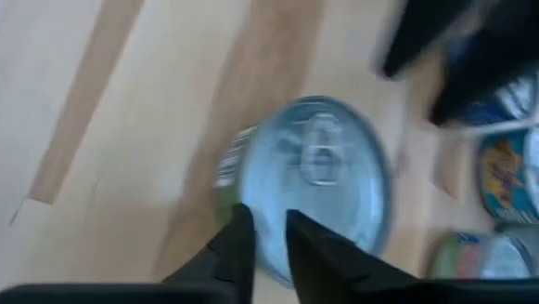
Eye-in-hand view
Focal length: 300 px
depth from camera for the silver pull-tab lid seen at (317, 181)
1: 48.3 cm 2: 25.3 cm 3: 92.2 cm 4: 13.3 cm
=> 4
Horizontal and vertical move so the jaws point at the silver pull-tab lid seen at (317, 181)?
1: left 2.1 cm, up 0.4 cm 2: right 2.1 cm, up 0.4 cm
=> 2
